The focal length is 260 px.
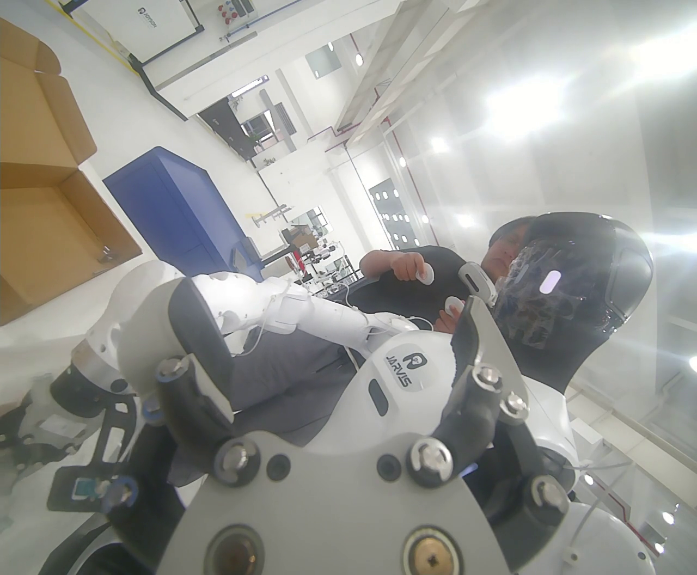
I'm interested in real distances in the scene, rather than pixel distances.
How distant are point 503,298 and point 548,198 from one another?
4.786 metres

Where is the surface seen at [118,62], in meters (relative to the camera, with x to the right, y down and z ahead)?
(-2.791, -2.854, 2.985)

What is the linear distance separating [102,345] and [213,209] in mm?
918

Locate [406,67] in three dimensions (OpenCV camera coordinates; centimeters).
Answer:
(123.9, -399.5, 455.0)

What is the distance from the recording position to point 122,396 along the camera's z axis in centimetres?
25.5

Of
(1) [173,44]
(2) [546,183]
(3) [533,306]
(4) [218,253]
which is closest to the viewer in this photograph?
(3) [533,306]

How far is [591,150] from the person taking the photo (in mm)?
3110

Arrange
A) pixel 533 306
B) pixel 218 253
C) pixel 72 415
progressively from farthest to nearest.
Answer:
pixel 218 253 > pixel 533 306 > pixel 72 415

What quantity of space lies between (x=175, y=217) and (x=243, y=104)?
6123mm

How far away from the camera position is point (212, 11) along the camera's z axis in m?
3.106

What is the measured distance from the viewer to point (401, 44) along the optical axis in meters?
4.594

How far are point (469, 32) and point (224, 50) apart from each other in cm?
359.0

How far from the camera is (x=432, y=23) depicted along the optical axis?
12.754 ft

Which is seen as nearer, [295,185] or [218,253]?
[218,253]

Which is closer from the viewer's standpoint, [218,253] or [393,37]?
[218,253]

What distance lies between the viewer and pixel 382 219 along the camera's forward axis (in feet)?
22.411

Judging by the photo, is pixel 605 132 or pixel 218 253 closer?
pixel 218 253

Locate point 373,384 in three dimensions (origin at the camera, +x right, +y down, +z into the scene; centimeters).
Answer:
(5.2, 14.3, 38.7)

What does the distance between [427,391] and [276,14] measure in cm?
477.3

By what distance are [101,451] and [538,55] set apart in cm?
505.0

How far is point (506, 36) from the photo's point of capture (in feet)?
10.588

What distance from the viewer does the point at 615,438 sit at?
167.71 inches

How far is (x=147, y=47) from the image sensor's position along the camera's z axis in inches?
122.13
